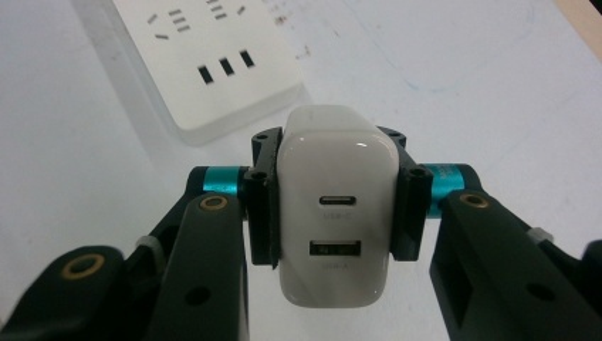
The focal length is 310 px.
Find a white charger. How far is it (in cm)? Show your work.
Pixel: (334, 206)
Edges: (280, 206), (392, 206)
Size in pixels = 392 - 280 = 112 px
Actual size: about 3.2 cm
Depth = focal length * actual size / size in pixels = 310 * 3.2 / 112 = 8.9 cm
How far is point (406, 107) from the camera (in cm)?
24.4
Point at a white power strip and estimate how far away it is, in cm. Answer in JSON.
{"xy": [213, 64], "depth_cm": 18.9}
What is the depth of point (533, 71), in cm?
28.0
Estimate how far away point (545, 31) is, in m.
0.295
